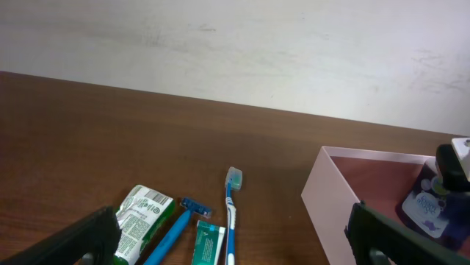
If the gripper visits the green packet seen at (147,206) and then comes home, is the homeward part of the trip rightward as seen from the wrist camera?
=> Yes.
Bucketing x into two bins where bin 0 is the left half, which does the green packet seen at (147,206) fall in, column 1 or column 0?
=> Column 0.
